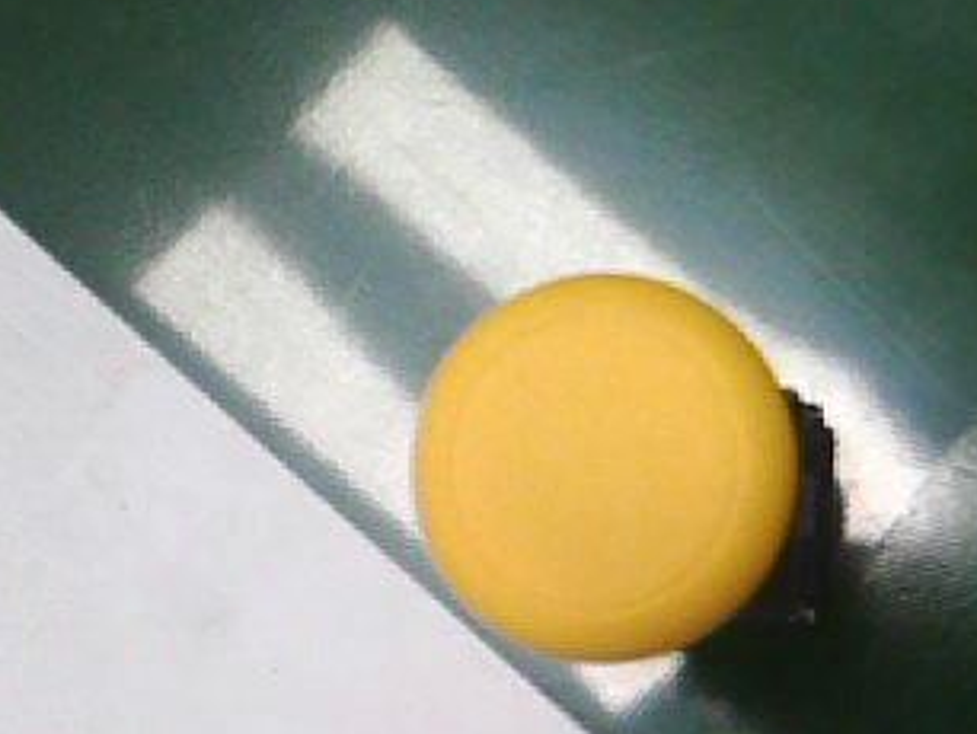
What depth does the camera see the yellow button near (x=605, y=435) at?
Around 12.6 cm

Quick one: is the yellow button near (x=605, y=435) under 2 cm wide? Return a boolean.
False

